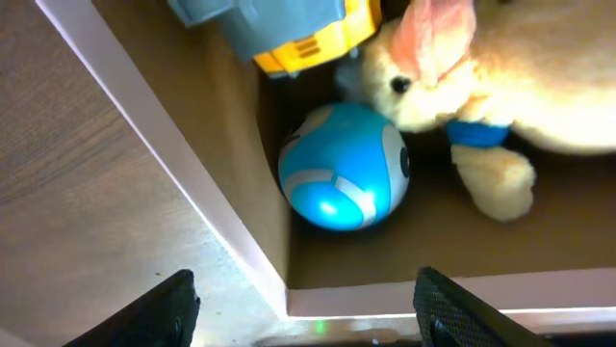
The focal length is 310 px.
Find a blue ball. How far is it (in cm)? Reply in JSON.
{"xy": [344, 167], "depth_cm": 12.1}
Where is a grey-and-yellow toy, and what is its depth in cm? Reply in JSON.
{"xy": [280, 30], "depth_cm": 8.9}
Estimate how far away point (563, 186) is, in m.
0.135
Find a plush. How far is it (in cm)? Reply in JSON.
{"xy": [491, 77], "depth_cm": 11.0}
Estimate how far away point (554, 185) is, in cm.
13.7
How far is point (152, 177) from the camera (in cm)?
24.3
